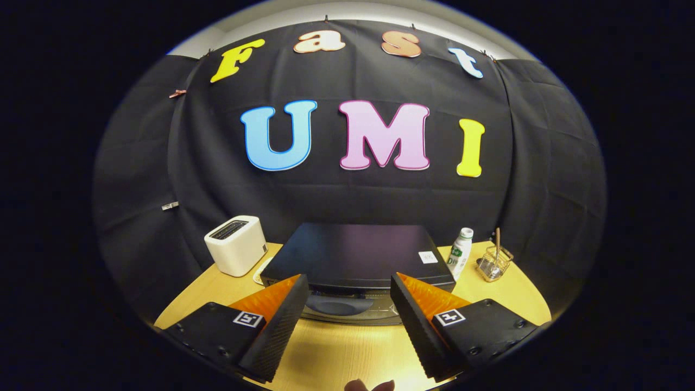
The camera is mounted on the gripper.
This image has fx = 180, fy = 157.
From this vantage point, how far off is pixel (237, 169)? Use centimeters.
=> 61.7
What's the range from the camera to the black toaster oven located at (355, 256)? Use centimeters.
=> 30.9
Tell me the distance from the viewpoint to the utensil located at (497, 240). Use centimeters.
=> 43.3
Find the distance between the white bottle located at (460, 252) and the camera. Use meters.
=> 0.392
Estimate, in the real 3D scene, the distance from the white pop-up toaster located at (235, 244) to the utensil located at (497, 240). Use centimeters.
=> 82.9
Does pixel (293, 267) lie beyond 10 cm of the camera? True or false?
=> True.
